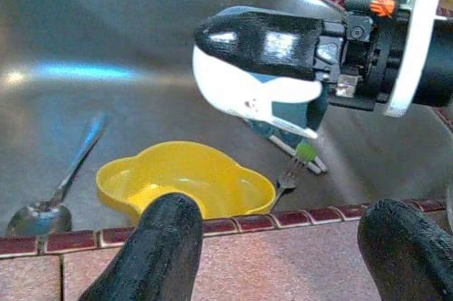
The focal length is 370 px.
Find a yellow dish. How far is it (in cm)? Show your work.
Position in the image: (184, 177)
Endpoints: (97, 185), (264, 175)
Size in pixels = sqrt((264 - 97)**2 + (185 - 175)**2) = 167 px
Physical size ~ 14.1 cm
Distance = focal length * physical size / size in pixels = 370 * 14.1 / 167 = 31.2 cm
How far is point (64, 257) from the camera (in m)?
0.136
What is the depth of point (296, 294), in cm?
15.8
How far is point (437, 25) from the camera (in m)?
0.192
